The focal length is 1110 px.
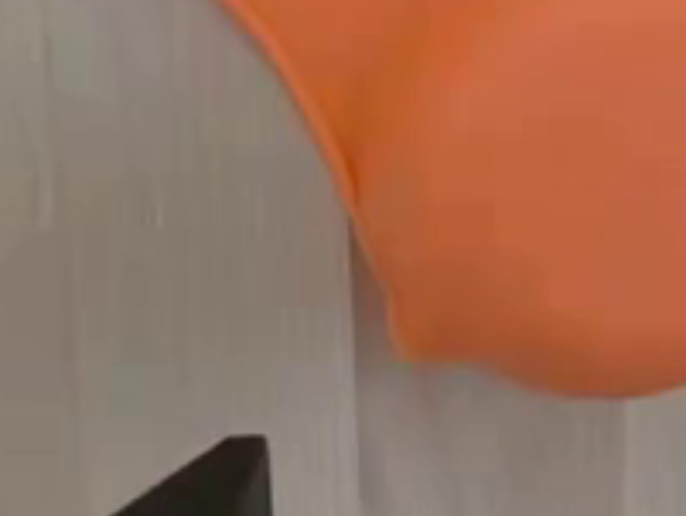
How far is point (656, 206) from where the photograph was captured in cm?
14.8

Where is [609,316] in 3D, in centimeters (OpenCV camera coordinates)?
(3.6, 0.8, 15.0)

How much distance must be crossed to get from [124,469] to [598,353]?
79mm

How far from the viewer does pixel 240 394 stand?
18.2 centimetres

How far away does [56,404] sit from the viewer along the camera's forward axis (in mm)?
178

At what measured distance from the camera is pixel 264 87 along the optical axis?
17.7 centimetres

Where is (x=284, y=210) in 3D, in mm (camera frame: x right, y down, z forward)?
(-9, -7, 180)

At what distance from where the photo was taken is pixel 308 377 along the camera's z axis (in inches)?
7.21

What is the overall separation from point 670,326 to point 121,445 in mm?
88

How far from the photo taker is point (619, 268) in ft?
0.490

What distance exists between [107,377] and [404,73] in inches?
2.64

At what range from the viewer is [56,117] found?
0.570ft

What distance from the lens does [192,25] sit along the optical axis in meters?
0.175

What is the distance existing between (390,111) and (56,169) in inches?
2.07

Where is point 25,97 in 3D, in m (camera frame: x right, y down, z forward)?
(-0.048, -0.024, 0.173)

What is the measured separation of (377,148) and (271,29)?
0.025 meters

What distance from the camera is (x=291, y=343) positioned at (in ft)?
0.597

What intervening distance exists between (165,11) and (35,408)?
6.5cm
